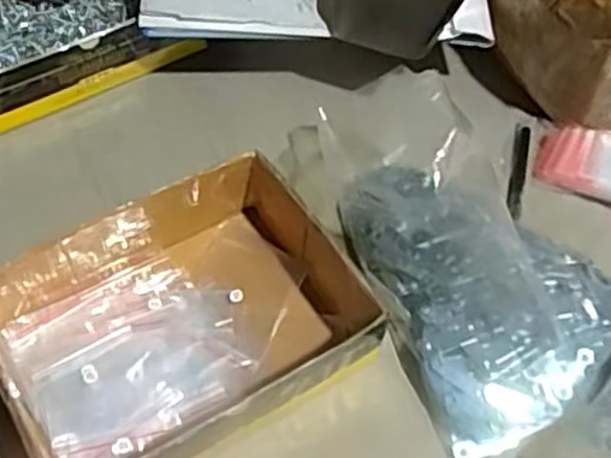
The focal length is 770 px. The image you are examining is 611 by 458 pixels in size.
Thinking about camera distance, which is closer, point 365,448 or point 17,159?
point 365,448

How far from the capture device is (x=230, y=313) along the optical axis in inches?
23.47

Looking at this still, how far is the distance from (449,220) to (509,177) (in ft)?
0.353

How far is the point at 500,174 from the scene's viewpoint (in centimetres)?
69.8

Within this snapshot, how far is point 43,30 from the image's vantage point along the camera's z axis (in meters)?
0.719

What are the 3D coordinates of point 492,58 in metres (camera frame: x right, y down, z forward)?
(0.174, -0.161, 0.742)

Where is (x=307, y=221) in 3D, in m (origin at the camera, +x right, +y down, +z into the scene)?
(0.001, -0.006, 0.574)

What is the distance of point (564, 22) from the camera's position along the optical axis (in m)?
0.653

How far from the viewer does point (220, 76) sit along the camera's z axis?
74.6cm

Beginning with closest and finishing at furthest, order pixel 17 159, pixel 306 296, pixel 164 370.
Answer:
1. pixel 164 370
2. pixel 306 296
3. pixel 17 159

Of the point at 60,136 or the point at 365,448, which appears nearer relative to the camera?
the point at 365,448

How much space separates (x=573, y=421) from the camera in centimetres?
56.3

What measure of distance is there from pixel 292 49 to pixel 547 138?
24.7 cm

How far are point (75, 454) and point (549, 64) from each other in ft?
1.640

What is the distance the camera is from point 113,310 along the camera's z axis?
0.581 metres

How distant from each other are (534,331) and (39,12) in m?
0.539

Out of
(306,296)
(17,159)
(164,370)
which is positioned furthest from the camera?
(17,159)

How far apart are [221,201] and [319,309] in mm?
119

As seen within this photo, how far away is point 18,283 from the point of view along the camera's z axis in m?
0.568

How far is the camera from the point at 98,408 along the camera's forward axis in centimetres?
53.3

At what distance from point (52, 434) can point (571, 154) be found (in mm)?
484

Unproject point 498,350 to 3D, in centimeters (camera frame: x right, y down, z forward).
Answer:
(13.3, 8.4, 56.4)

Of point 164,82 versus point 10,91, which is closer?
point 10,91
